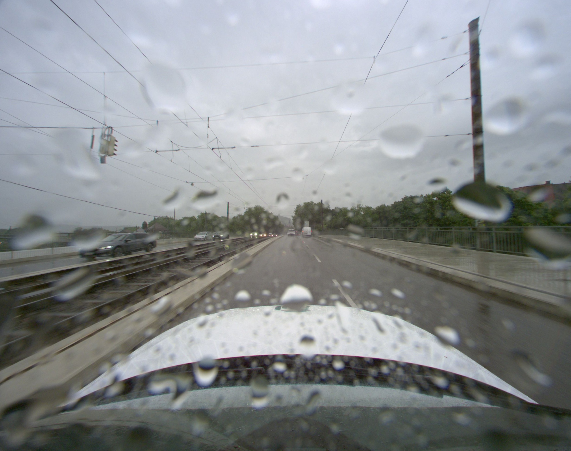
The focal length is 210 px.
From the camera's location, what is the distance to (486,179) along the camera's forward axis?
10.5 meters

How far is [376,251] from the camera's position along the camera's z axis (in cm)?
1168

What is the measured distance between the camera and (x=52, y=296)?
485cm

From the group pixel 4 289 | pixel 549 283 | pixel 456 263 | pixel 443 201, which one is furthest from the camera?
pixel 443 201

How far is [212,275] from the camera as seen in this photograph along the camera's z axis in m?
6.16

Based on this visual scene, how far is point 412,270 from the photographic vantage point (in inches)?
301

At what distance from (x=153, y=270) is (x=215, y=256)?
13.8ft

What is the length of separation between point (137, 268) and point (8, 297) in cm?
291

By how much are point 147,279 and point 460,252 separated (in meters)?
13.4

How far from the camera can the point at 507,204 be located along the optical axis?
29149 millimetres

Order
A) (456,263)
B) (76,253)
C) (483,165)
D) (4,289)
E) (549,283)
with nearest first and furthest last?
(549,283), (4,289), (456,263), (483,165), (76,253)

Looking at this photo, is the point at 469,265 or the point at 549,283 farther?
the point at 469,265

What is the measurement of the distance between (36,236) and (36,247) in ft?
2.76

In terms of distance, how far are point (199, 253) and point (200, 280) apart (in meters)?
7.61

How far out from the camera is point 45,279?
265 inches

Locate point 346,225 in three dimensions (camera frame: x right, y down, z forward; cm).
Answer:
(2003, 30, 7526)

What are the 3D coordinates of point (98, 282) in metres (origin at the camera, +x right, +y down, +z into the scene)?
(-5.42, 1.62, 6.06)

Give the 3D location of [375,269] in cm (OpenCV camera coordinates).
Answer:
(306, 160, 759)

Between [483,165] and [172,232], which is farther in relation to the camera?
[172,232]

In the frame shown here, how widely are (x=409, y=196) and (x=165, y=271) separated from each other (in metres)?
77.7

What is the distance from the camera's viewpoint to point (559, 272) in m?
5.83

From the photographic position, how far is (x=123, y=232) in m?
25.8

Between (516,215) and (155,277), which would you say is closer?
(155,277)
